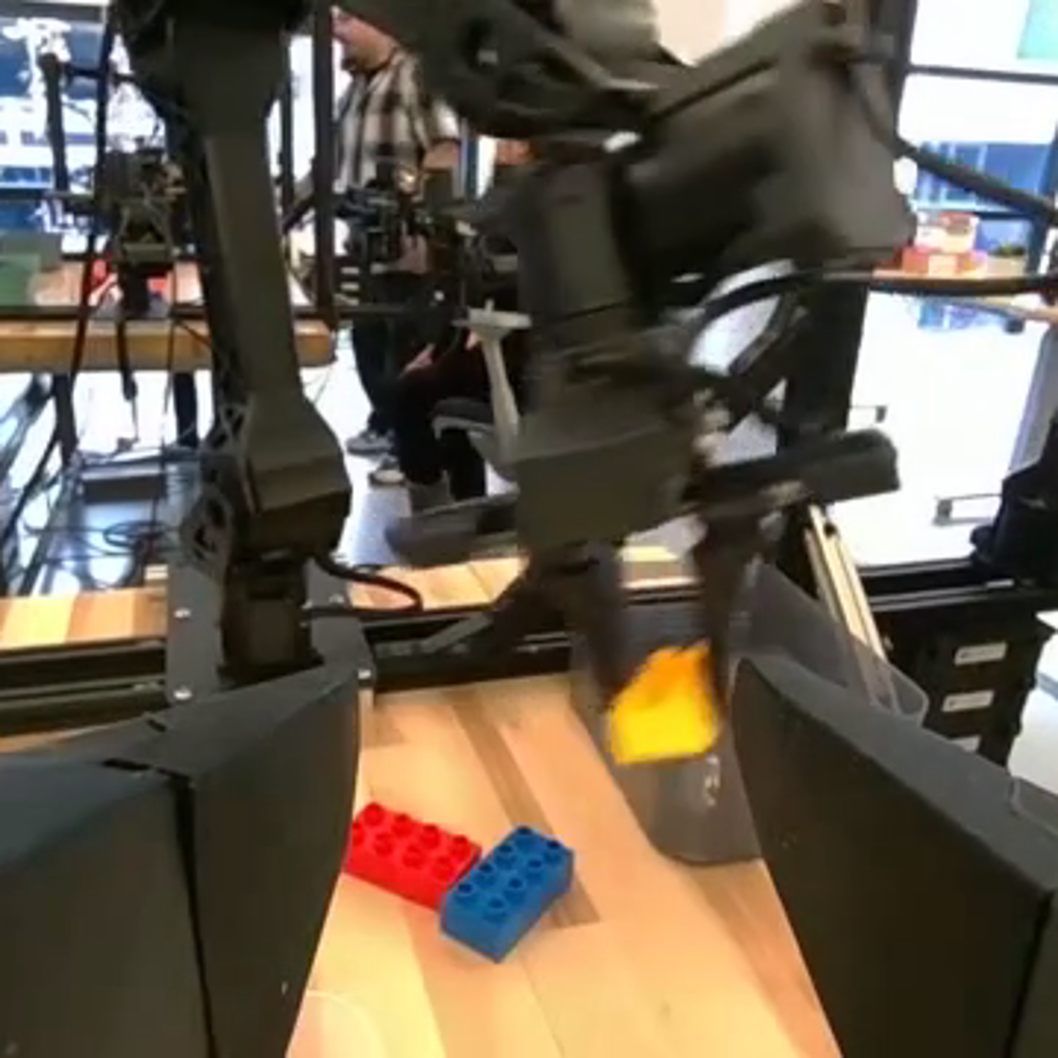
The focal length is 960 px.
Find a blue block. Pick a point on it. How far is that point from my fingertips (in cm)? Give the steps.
Where the fingertips would meet: at (545, 704), depth ≈ 11.0 cm
Blue block: at (501, 897), depth ≈ 41.9 cm
Ahead = object depth - fingertip depth = 41.9 - 11.0 = 30.9 cm
Right of the fingertips ≈ 0.9 cm
Down from the fingertips ≈ 14.0 cm
Total distance = √(ahead² + right² + down²) = √(30.9² + 0.9² + 14.0²) = 33.9 cm
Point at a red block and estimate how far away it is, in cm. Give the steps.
Location: (409, 856)
Opposite edges: (396, 890), (422, 825)
Size in the image = √((422 - 396)² + (890 - 825)²) = 70 px
True size ≈ 3.3 cm
Depth = focal length · true size / size in the image = 960 · 3.3 / 70 = 45.3 cm
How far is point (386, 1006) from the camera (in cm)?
38.8
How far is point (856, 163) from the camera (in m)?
0.281
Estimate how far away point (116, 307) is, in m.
1.765
